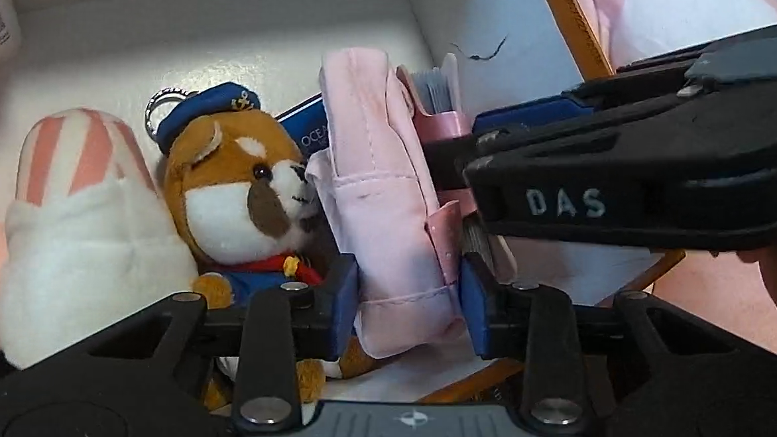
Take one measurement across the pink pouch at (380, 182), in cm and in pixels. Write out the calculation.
Actual size ~ 10.8 cm
Endpoints: (340, 50), (430, 344)
Size in pixels = sqrt((430 - 340)**2 + (344 - 50)**2) = 307 px
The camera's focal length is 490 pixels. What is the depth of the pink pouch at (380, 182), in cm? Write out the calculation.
Depth = focal length * actual size / size in pixels = 490 * 10.8 / 307 = 17.2 cm
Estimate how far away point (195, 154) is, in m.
0.165
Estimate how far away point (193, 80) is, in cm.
23.0
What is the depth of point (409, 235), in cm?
15.6
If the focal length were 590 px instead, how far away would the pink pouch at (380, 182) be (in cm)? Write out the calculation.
Depth = focal length * actual size / size in pixels = 590 * 10.8 / 307 = 20.8 cm
